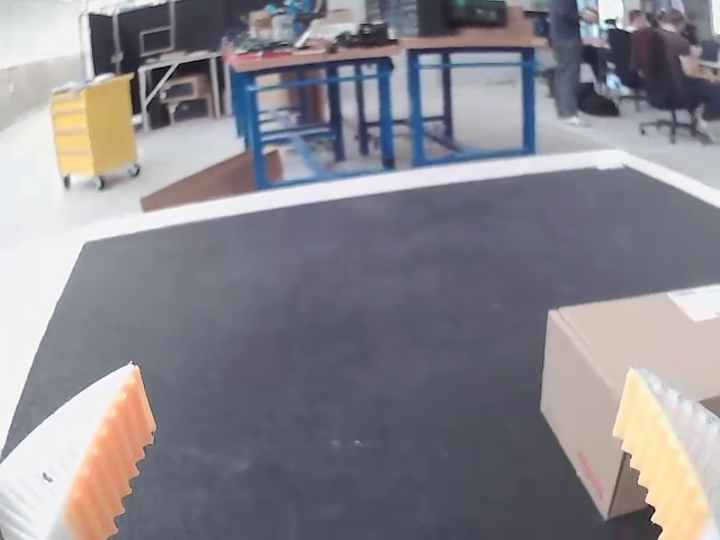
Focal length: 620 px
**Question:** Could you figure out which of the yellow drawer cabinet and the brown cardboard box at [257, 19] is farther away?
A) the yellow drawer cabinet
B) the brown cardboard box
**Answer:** B) the brown cardboard box

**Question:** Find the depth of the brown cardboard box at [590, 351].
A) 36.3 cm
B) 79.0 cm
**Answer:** A) 36.3 cm

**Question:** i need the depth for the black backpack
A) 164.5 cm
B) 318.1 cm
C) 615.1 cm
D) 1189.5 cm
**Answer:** C) 615.1 cm

